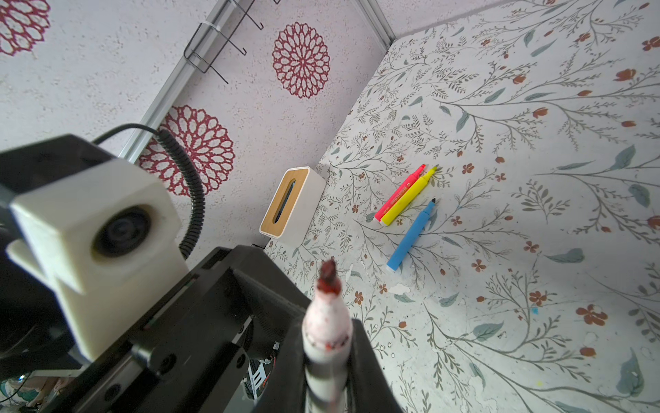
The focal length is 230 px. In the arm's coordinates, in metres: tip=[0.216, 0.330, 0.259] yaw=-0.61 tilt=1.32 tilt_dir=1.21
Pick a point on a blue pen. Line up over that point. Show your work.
Blue pen: pixel (409, 240)
Where the gripper would land: (496, 386)
Gap right in the image ≈ -0.037 m
Gap up in the image ≈ 0.166 m
Image right, in the arm's axes = (cos(yaw), sin(yaw)) = (cos(-0.61), sin(-0.61)) = (0.820, -0.573)
Image up, in the arm's axes = (-sin(yaw), cos(yaw)) = (0.573, 0.820)
Move = gap right × image right + gap up × image up = -0.037 × (0.820, -0.573) + 0.166 × (0.573, 0.820) = (0.065, 0.157) m
Goal = tip + move = (0.216, 0.330) + (0.065, 0.157) = (0.281, 0.487) m
Length of the move = √(0.065² + 0.157²) = 0.170 m
Lined up before moving (within 0.02 m)? 0.170 ≥ 0.02, so no
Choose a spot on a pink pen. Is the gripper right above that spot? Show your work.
Pink pen: pixel (418, 172)
Where the gripper would land: (496, 386)
Gap right in the image ≈ 0.011 m, ignoring height (the point only appears left of the landing spot because of the viewpoint)
Gap up in the image ≈ 0.269 m
Image right, in the arm's axes = (cos(yaw), sin(yaw)) = (cos(-0.61), sin(-0.61)) = (0.820, -0.573)
Image up, in the arm's axes = (-sin(yaw), cos(yaw)) = (0.573, 0.820)
Move = gap right × image right + gap up × image up = 0.011 × (0.820, -0.573) + 0.269 × (0.573, 0.820) = (0.163, 0.214) m
Goal = tip + move = (0.216, 0.330) + (0.163, 0.214) = (0.379, 0.544) m
Length of the move = √(0.163² + 0.214²) = 0.269 m
Lined up (within 0.02 m)? 0.269 ≥ 0.02, so no
